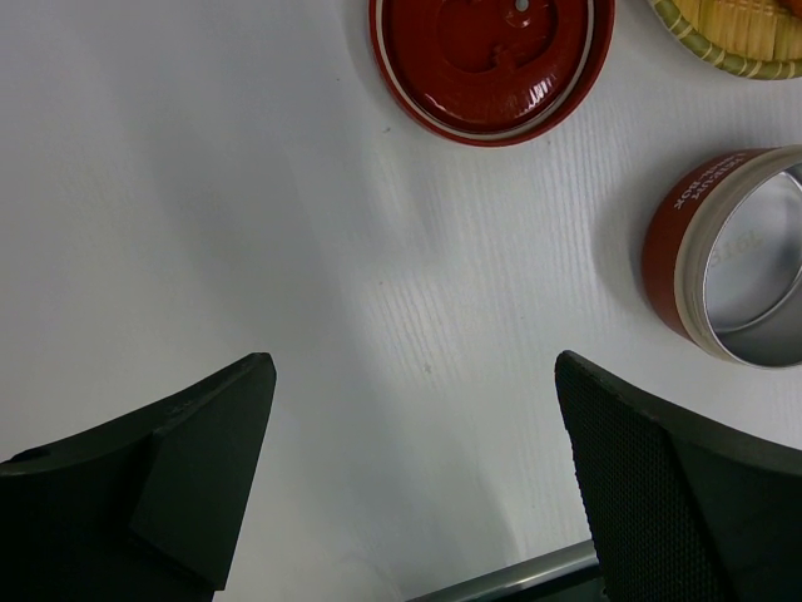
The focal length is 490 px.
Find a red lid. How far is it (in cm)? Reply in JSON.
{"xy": [485, 72], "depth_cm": 24.1}
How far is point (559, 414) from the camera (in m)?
0.311
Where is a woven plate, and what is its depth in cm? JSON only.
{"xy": [749, 38], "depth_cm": 24.4}
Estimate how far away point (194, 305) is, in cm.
26.4
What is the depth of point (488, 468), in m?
0.317
